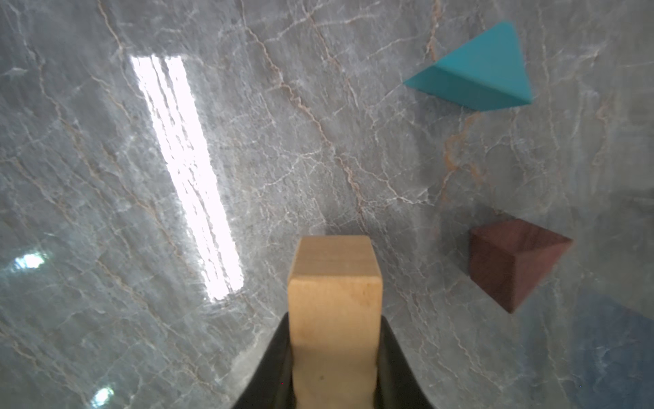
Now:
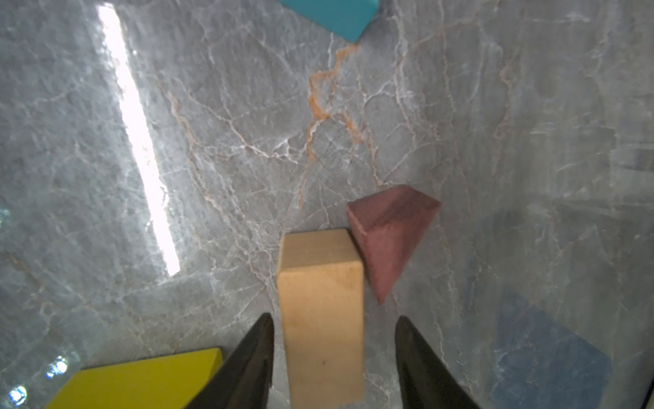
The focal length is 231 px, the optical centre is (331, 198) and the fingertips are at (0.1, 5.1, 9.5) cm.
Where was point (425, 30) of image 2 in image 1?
[534, 91]
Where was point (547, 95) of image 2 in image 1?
[639, 123]
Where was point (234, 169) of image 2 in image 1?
[388, 215]
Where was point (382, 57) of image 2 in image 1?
[500, 117]
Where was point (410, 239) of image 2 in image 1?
[548, 261]
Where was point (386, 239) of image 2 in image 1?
[529, 263]
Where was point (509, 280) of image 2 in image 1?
[609, 283]
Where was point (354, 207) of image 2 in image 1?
[484, 235]
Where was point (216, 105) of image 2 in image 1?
[378, 171]
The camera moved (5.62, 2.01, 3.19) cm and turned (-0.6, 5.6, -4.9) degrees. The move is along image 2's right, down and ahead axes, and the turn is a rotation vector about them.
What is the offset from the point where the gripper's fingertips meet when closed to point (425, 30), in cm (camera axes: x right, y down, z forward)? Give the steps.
Match in image 1: (534, 91)
Lens distortion: small
With the camera's turn undone = (534, 91) rotated by (0.6, -5.6, 4.9) degrees = (505, 112)
Shift in y = 112 − 30 = 82 px
Pixels from centre = 112 − 198 = -86 px
Depth = (focal length × move down − pixels from centre × move ahead) ÷ shift = (231 × 2.01 − (-86) × 3.19) ÷ 82 = (464.31 − (-274.34)) ÷ 82 = 738.65 ÷ 82 = 9.0 cm
Right of the camera ≈ 3.7 cm
Down from the camera ≈ -6.1 cm
Offset = (right, down, depth) − fingertips = (3.7, -6.1, 9.0) − (0.1, 5.1, 9.5) = (3.6, -11.2, -0.5) cm
Would closing now pinch that exact spot? no
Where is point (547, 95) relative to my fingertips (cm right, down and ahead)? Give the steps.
Match in image 1: (639, 123)
Lens distortion: small
With the camera's turn undone = (639, 123) rotated by (0.6, -5.6, 4.9) degrees = (589, 152)
Shift in y = 152 − 95 = 57 px
Pixels from centre = 152 − 198 = -46 px
Depth = (focal length × move down − pixels from centre × move ahead) ÷ shift = (231 × 2.01 − (-46) × 3.19) ÷ 57 = (464.31 − (-146.74)) ÷ 57 = 611.05 ÷ 57 = 10.7 cm
Right of the camera ≈ 10.1 cm
Down from the camera ≈ -4.5 cm
Offset = (right, down, depth) − fingertips = (10.1, -4.5, 10.7) − (0.1, 5.1, 9.5) = (10.0, -9.6, 1.2) cm
Would closing now pinch that exact spot? no
